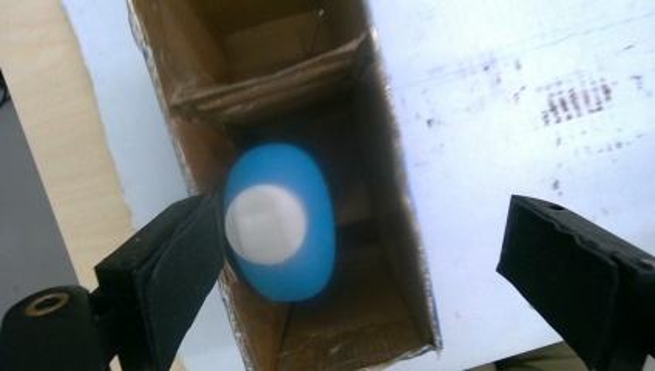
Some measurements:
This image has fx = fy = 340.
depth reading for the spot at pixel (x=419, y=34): 32.0 cm
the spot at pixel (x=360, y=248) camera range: 33.0 cm
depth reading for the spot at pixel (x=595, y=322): 6.6 cm
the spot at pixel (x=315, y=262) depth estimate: 16.2 cm
